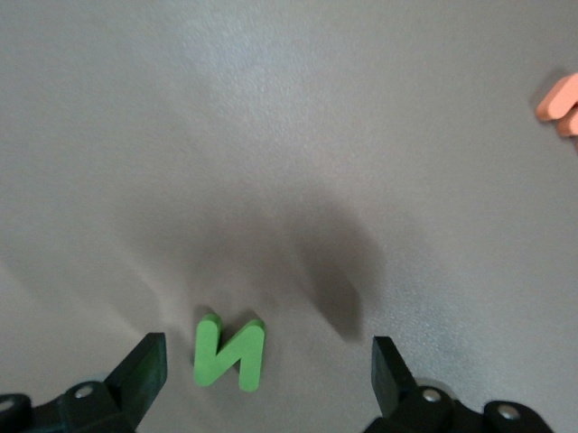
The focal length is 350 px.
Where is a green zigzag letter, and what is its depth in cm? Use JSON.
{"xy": [244, 347], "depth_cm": 15.7}
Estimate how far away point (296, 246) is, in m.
0.159
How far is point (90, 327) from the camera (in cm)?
16.5
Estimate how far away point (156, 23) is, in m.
0.146
